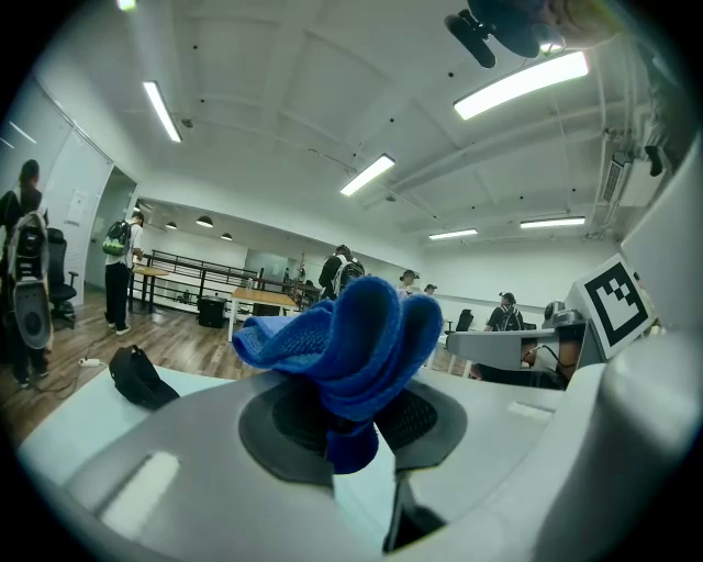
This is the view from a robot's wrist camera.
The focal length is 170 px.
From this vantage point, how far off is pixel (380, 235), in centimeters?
Maybe 468.8 centimeters.

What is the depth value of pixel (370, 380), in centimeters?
Close to 7.0 centimeters.

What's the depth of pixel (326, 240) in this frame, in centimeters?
Roughly 388.4 centimeters from the viewpoint.

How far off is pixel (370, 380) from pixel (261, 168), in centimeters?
Looks like 408.2 centimeters.

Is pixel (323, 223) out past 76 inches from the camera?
Yep.

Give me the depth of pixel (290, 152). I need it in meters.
Pixel (290, 152) sits about 2.663 meters away.

